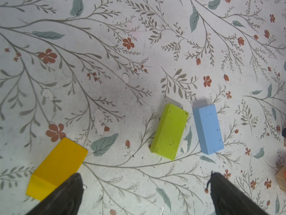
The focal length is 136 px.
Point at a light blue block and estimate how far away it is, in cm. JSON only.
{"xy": [208, 129], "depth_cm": 18.6}
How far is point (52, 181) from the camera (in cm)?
11.5
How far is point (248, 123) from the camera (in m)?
0.230
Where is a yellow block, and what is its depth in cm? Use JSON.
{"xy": [58, 165], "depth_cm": 12.5}
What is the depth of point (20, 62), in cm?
13.8
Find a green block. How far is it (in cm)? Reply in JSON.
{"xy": [169, 131], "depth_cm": 16.7}
